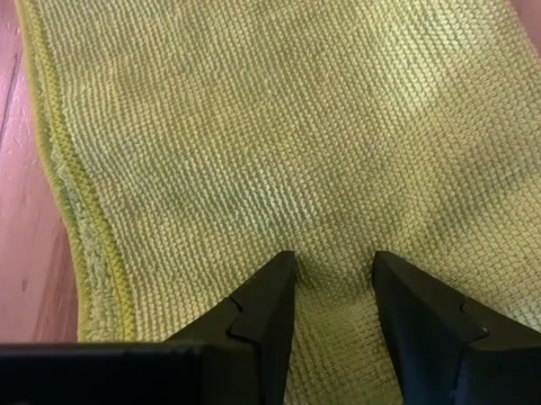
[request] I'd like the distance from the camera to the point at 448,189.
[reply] 9.6 cm
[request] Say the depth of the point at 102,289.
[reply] 11.2 cm
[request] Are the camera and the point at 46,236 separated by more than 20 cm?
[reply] no
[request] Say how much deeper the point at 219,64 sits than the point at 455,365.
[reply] 5.7 cm
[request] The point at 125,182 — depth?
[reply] 11.5 cm
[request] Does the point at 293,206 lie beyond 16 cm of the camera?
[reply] no
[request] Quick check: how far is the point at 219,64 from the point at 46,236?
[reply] 7.9 cm
